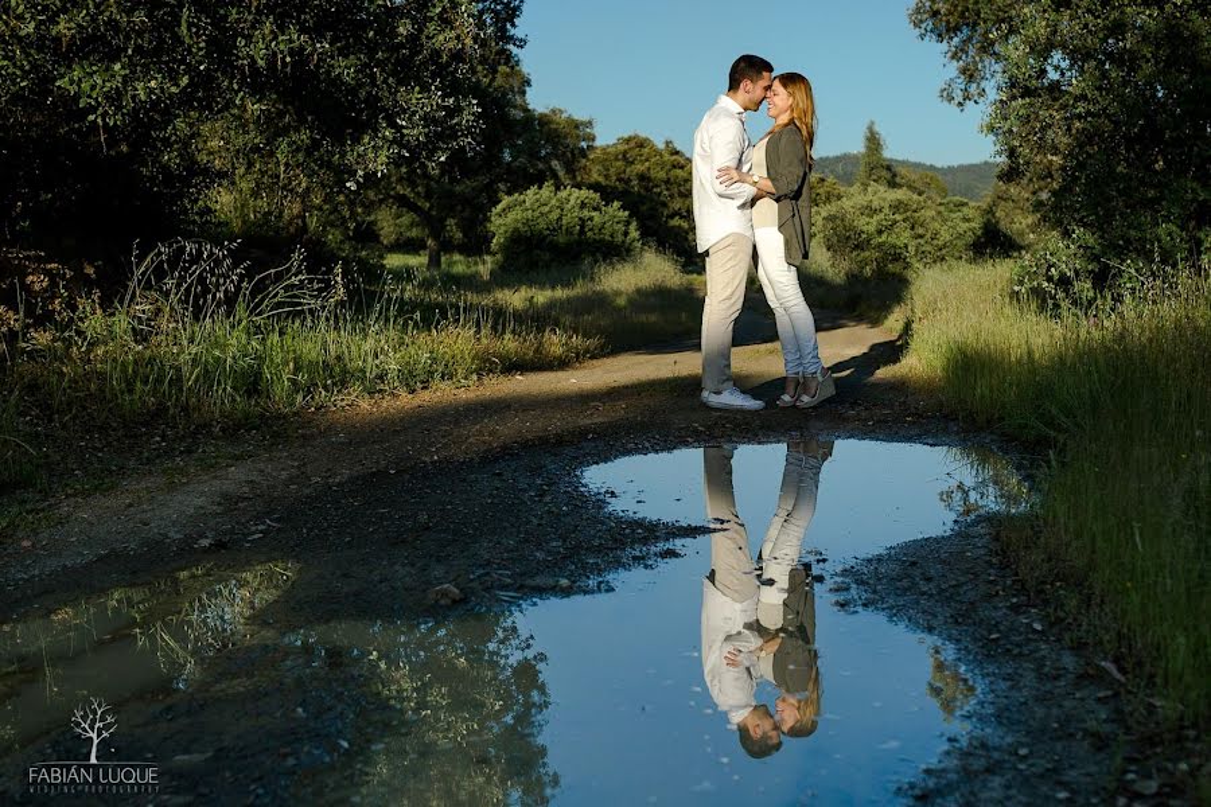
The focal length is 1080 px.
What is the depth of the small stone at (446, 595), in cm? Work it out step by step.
Opposite edges: (429, 598), (461, 590)
Physical size ≈ 12.7 cm
Apparent size = √((461 − 429)² + (598 − 590)²) = 33 px
Depth = focal length × physical size ÷ apparent size = 1080 × 12.7 ÷ 33 = 415.6 cm
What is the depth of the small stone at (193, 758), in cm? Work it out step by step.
Opposite edges: (172, 759), (211, 755)
Physical size ≈ 10.3 cm
Apparent size = √((211 − 172)² + (759 − 755)²) = 39 px
Depth = focal length × physical size ÷ apparent size = 1080 × 10.3 ÷ 39 = 285.2 cm
